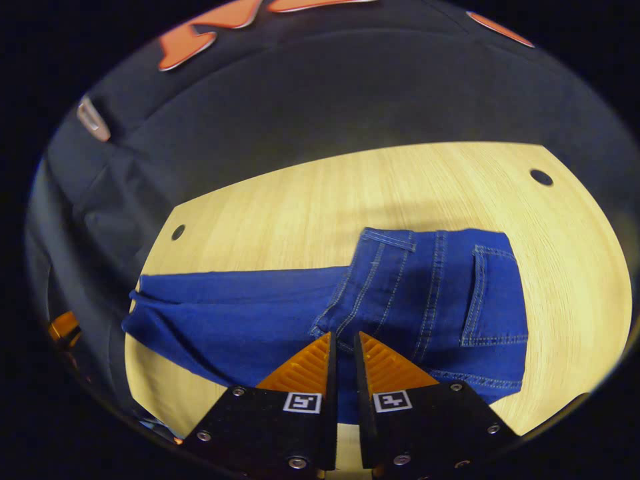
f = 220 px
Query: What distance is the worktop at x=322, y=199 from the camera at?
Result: Somewhere near 0.368 metres.
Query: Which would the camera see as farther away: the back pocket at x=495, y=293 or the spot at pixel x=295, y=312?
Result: The spot at pixel x=295, y=312 is farther.
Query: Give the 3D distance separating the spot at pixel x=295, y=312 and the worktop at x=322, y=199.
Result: It's about 0.220 metres.
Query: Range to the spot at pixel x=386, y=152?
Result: The spot at pixel x=386, y=152 sits about 0.400 metres away.
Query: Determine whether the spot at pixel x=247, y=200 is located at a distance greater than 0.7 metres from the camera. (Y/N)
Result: N
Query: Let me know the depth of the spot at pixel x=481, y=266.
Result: Close to 0.191 metres.
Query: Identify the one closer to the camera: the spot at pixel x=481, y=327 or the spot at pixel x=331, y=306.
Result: It looks like the spot at pixel x=481, y=327 is nearer.
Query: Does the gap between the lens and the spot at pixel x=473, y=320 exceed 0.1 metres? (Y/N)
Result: Y
